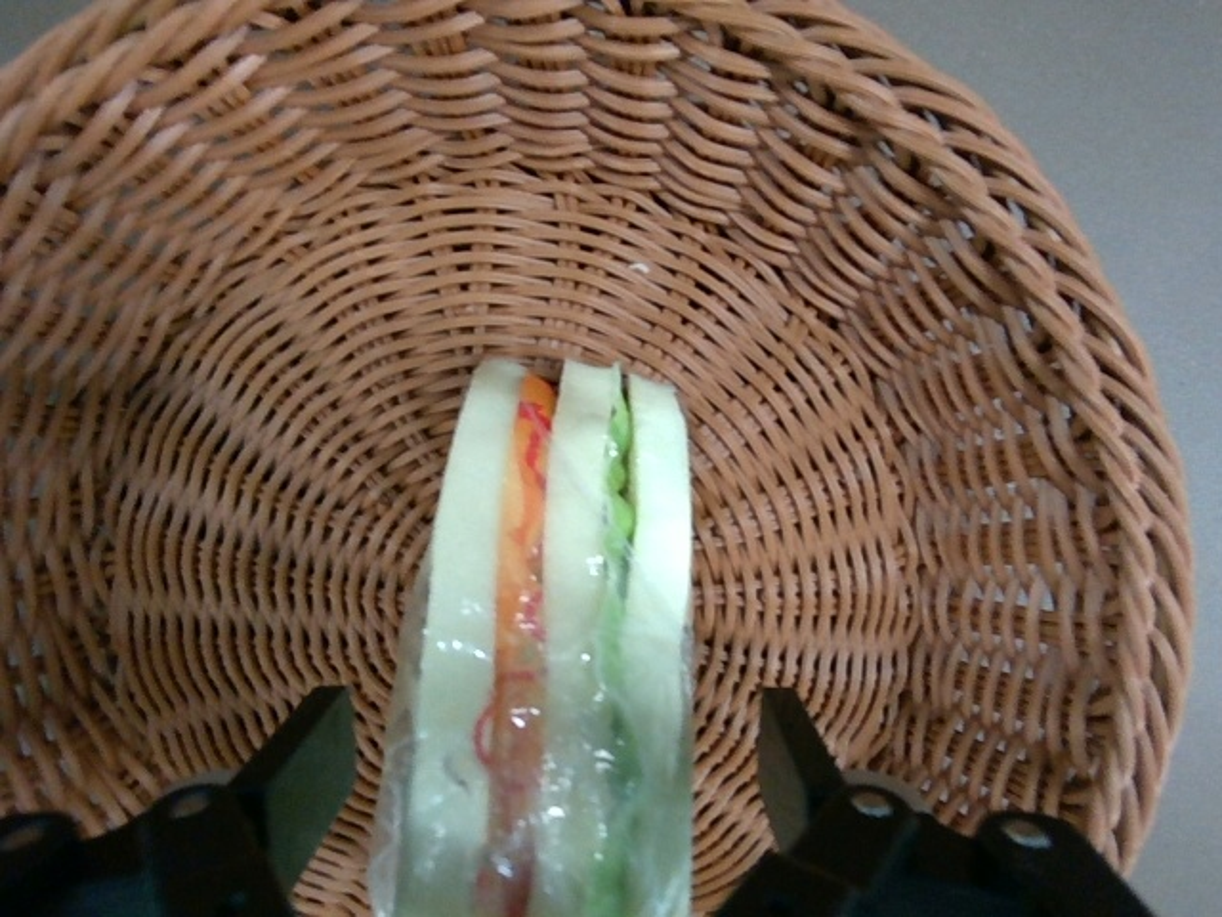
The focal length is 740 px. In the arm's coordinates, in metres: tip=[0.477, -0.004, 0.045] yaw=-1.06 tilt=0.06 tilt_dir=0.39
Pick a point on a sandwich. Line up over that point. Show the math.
Sandwich: at (554, 669)
Spot straight below the gripper: (561, 705)
Offset right in the image ≈ 0.001 m
Offset up in the image ≈ 0.021 m
Image right, in the arm's axes = (cos(yaw), sin(yaw)) = (cos(-1.06), sin(-1.06)) = (0.489, -0.872)
Image up, in the arm's axes = (-sin(yaw), cos(yaw)) = (0.872, 0.489)
Move = offset right × image right + offset up × image up = 0.001 × (0.489, -0.872) + 0.021 × (0.872, 0.489) = (0.019, 0.009) m
New position = tip + move = (0.477, -0.004) + (0.019, 0.009) = (0.496, 0.005) m
Distance to move = √(0.019² + 0.009²) = 0.021 m
Lined up before the move (within 0.02 m)? 0.021 ≥ 0.02, so no
